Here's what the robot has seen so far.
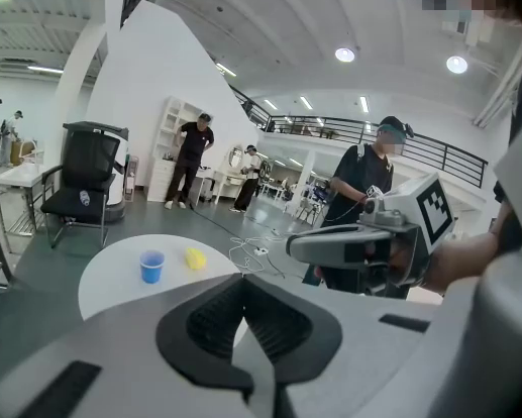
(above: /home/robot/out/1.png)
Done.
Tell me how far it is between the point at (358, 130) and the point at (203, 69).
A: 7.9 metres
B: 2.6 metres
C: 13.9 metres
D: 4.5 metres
D: 4.5 metres
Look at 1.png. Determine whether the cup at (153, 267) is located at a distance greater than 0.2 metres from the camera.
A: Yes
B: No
A: Yes
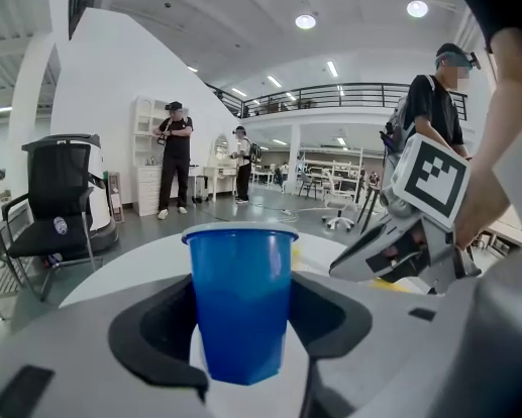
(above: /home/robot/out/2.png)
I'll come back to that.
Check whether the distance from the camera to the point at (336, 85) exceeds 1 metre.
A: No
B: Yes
B: Yes
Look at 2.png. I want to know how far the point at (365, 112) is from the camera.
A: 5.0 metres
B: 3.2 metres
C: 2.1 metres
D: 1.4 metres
B: 3.2 metres
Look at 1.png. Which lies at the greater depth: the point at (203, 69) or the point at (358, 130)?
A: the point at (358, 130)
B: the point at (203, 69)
A: the point at (358, 130)
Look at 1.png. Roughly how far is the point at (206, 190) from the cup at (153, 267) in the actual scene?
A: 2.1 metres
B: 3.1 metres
B: 3.1 metres
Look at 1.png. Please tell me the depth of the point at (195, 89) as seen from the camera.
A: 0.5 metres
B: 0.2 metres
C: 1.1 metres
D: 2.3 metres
D: 2.3 metres
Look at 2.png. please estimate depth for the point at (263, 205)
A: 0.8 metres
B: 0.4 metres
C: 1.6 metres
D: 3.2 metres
D: 3.2 metres
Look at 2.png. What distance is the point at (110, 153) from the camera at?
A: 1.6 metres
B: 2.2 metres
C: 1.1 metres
A: 1.6 metres
